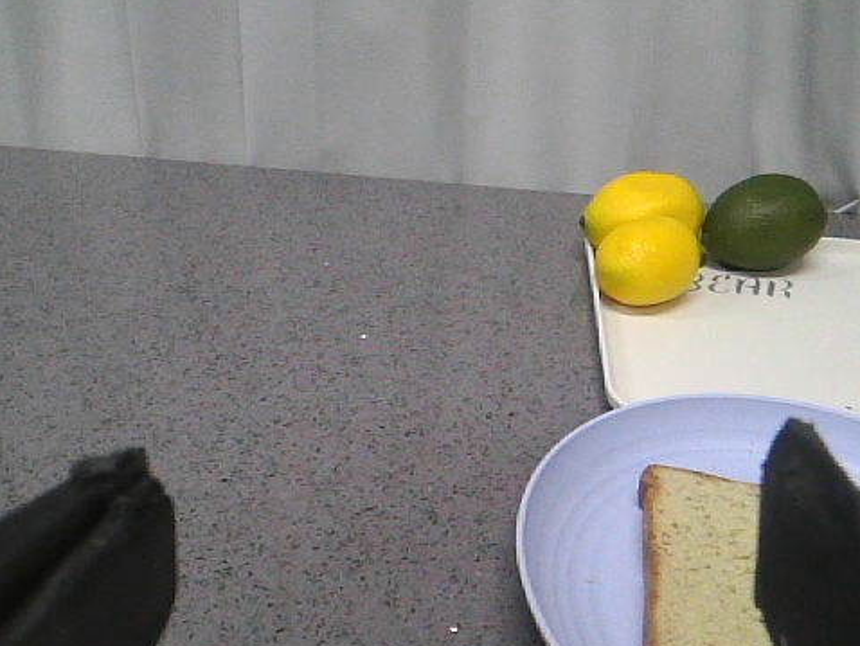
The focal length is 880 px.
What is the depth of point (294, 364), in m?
0.49
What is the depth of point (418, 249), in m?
0.64
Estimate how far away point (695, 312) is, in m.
0.57
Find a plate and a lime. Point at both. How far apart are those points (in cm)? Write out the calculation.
Plate: at (578, 524), depth ~ 37.3 cm
Lime: at (765, 222), depth ~ 60.1 cm
Gap in the image plane ~ 21.6 cm
Depth gap = 60.1 - 37.3 = 22.8 cm
Total distance = sqrt(gap in the image plane**2 + depth gap**2) = sqrt(21.6**2 + 22.8**2) = 31.4 cm
